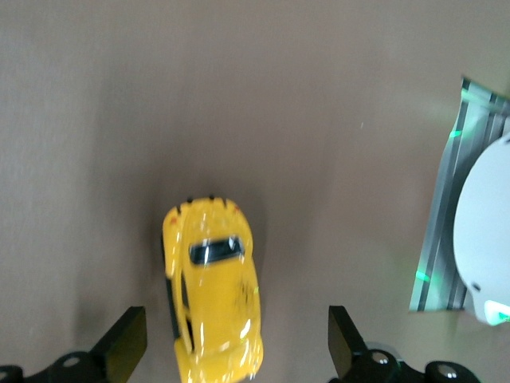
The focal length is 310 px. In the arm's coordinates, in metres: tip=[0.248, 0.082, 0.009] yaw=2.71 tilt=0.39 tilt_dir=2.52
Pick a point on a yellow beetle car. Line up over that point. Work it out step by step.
Yellow beetle car: at (213, 291)
Where the gripper would land: (238, 311)
Gap right in the picture ≈ -0.016 m
Gap up in the picture ≈ 0.023 m
Picture right, in the arm's axes = (cos(yaw), sin(yaw)) = (cos(2.71), sin(2.71)) = (-0.908, 0.418)
Picture up, in the arm's axes = (-sin(yaw), cos(yaw)) = (-0.418, -0.908)
Move = gap right × picture right + gap up × picture up = -0.016 × (-0.908, 0.418) + 0.023 × (-0.418, -0.908) = (0.005, -0.028) m
Goal = tip + move = (0.248, 0.082) + (0.005, -0.028) = (0.253, 0.054) m
Length of the move = √(0.005² + (-0.028)²) = 0.028 m
Already lined up (within 0.02 m)? 0.028 ≥ 0.02, so no
